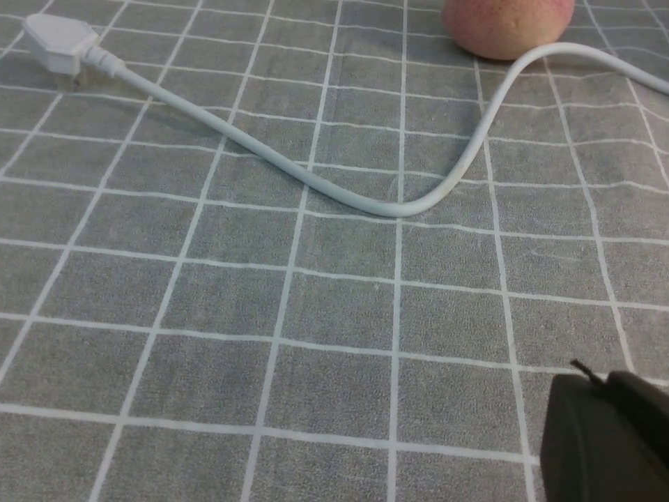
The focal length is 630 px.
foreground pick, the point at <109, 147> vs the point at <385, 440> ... the point at <385, 440>
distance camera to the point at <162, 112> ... 0.32 m
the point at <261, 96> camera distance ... 0.35 m
